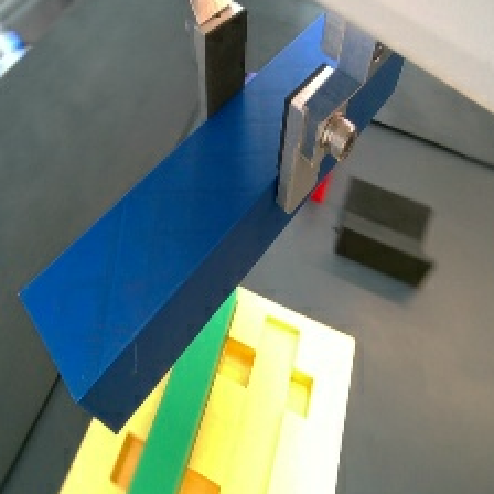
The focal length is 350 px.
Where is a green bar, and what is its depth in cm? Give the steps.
Position in the image: (159, 475)
Edges: (166, 391), (204, 404)
Size in pixels = sqrt((204 - 166)^2 + (404 - 391)^2) = 40 px
Physical size ≈ 3.6 cm
Depth = focal length * physical size / size in pixels = 350 * 3.6 / 40 = 31.5 cm
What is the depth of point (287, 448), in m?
0.33
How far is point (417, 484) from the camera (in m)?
0.36
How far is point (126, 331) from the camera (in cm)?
11.4
